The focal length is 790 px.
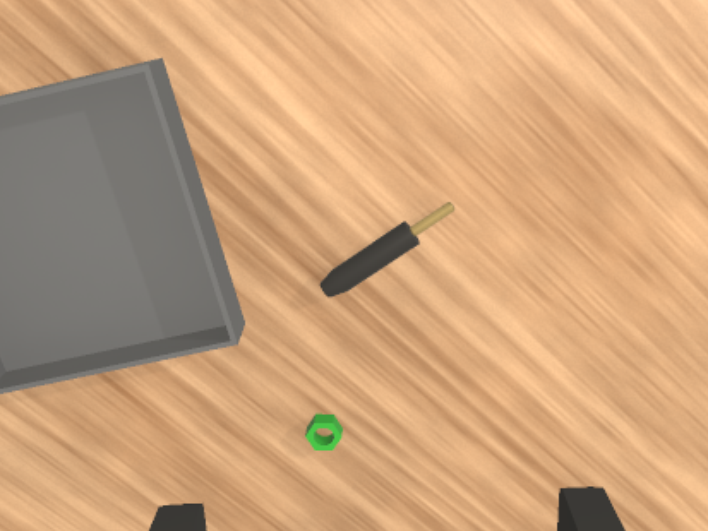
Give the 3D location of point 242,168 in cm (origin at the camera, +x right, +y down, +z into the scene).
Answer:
(-4.0, -3.5, 28.8)

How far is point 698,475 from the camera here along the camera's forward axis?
331 millimetres

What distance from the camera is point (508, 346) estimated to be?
311 mm

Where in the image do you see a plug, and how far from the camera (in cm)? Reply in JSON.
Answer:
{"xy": [379, 254], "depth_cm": 28.8}

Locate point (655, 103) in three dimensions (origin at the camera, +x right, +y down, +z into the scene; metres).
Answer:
(0.107, -0.058, 0.275)

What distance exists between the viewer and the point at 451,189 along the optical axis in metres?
0.289

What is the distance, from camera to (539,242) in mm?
295

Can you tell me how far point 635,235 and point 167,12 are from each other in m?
0.187

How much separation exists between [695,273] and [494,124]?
0.098 m

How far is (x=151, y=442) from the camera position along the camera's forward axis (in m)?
0.332

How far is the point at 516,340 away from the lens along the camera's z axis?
31.0cm

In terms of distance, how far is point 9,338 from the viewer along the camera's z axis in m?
0.312

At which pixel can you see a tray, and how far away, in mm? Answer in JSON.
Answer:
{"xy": [66, 228], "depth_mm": 295}

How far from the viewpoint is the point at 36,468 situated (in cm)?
33.7

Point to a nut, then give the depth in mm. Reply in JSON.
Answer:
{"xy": [323, 441], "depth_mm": 325}
